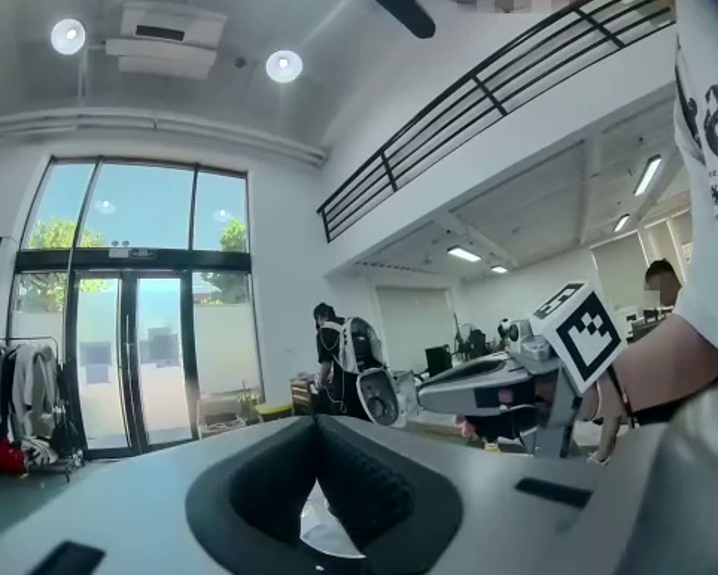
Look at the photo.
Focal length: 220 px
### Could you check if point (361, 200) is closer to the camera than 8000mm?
Yes

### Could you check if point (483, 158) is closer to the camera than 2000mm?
No

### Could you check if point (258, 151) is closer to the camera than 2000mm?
No

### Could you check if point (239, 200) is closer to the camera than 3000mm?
No

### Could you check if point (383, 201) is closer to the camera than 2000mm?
No

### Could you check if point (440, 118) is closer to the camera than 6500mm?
Yes

